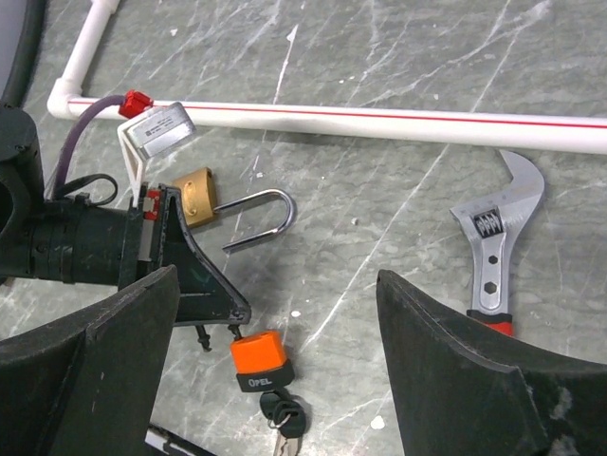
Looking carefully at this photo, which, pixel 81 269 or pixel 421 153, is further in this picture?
pixel 421 153

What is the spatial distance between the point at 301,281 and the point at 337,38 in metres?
0.251

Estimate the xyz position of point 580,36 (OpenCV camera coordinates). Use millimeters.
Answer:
(222, -153, 332)

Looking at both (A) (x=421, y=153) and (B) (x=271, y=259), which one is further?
(B) (x=271, y=259)

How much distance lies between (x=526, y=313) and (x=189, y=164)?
34.8 centimetres

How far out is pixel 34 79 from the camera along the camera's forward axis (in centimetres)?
61.6

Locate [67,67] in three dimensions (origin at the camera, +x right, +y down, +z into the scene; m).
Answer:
(-0.318, -0.215, 0.539)

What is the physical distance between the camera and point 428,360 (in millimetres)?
92

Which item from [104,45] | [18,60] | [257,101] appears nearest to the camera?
[257,101]

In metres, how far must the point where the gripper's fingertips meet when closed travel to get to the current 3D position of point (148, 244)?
0.157

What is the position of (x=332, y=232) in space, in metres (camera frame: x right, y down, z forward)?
(0.025, 0.004, 0.365)

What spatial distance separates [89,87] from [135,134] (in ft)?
1.216

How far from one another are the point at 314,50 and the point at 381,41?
70 millimetres

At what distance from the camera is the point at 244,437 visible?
0.345m

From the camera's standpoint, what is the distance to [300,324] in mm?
353

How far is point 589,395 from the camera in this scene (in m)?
0.046

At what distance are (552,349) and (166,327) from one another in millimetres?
265

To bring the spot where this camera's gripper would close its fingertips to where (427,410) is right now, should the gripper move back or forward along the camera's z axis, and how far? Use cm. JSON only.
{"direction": "back", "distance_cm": 5.5}

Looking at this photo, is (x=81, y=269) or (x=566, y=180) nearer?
(x=81, y=269)

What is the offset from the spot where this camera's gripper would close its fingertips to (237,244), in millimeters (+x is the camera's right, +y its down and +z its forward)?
(-54, -2, 248)

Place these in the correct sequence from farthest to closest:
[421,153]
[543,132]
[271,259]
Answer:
[271,259]
[421,153]
[543,132]

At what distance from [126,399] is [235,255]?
0.295 metres

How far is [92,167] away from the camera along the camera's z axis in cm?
50.9

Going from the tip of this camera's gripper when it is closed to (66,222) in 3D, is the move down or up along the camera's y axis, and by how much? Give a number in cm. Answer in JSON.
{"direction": "up", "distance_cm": 2.1}

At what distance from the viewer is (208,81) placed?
474mm

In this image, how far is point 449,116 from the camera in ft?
1.075

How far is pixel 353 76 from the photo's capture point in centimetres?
40.1
